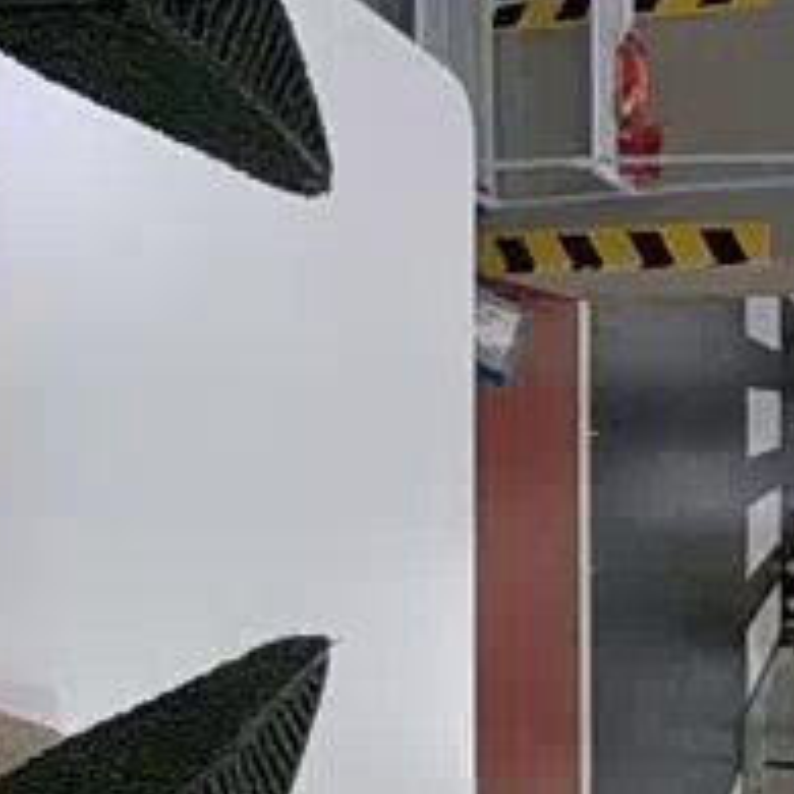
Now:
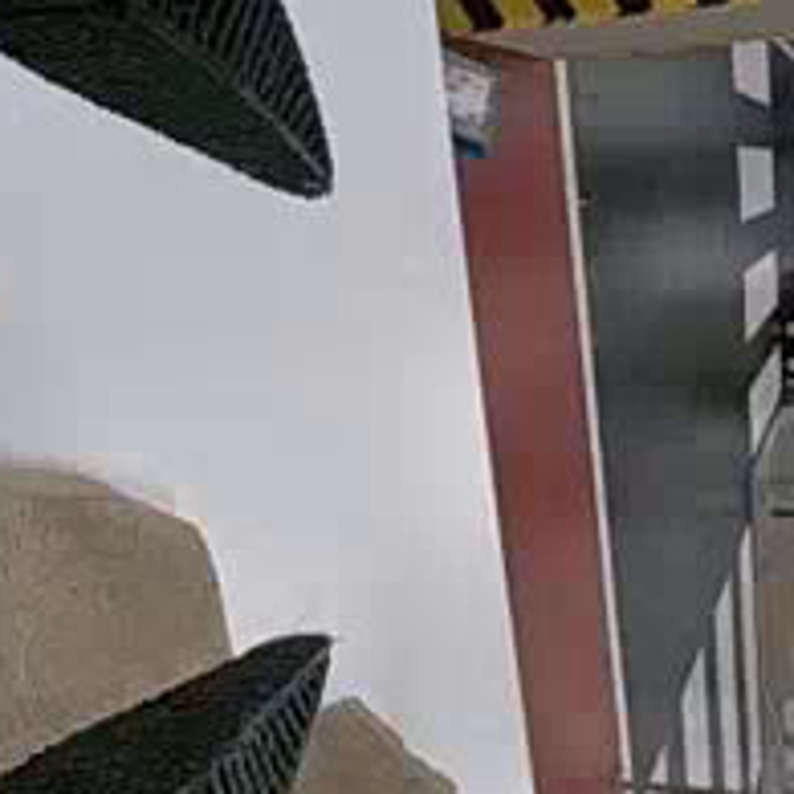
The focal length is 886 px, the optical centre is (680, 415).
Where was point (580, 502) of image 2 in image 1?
[563, 740]
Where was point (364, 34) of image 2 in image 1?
[403, 289]
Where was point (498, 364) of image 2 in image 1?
[494, 588]
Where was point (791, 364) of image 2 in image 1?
[791, 604]
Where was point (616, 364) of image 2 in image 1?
[614, 594]
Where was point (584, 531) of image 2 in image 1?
[564, 772]
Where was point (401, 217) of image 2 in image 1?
[414, 457]
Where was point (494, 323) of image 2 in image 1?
[495, 546]
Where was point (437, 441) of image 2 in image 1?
[420, 686]
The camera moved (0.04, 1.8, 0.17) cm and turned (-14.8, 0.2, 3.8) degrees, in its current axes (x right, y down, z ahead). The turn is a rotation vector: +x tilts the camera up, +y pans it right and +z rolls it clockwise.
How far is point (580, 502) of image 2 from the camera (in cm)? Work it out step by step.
Same point in image 1: (563, 740)
Lens distortion: small
With the camera's turn undone = (563, 740) rotated by (14.8, -0.2, -3.8) degrees = (580, 505)
Disparity in y = 505 - 502 = 3 px, too small to triangulate
Estimated depth: about 322.0 cm
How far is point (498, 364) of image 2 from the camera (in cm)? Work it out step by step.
Same point in image 1: (494, 588)
Lens distortion: small
With the camera's turn undone = (494, 588) rotated by (14.8, -0.2, -3.8) degrees = (498, 369)
Disparity in y = 369 - 364 = 5 px, too small to triangulate
Estimated depth: about 254.6 cm
